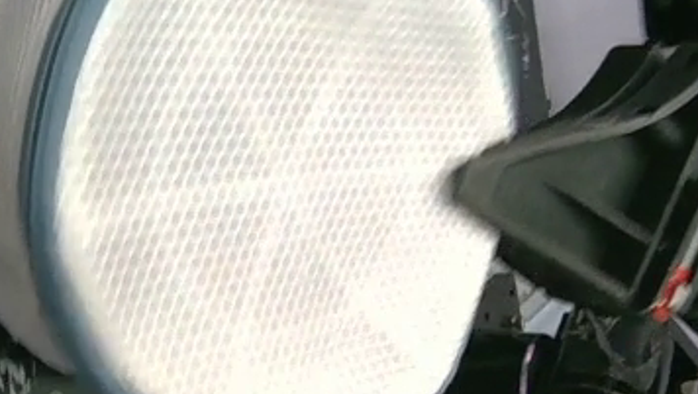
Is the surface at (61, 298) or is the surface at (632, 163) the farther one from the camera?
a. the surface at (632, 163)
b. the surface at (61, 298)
a
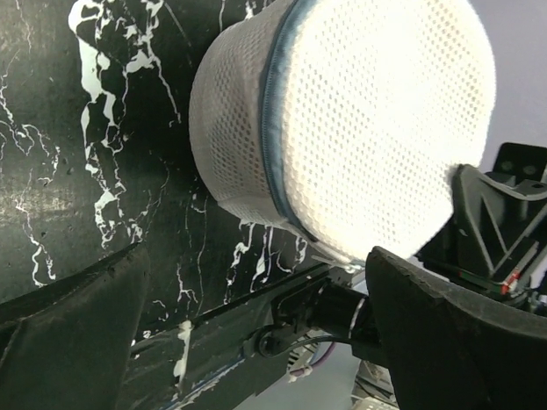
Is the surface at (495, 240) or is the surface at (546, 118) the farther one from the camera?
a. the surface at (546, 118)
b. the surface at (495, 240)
a
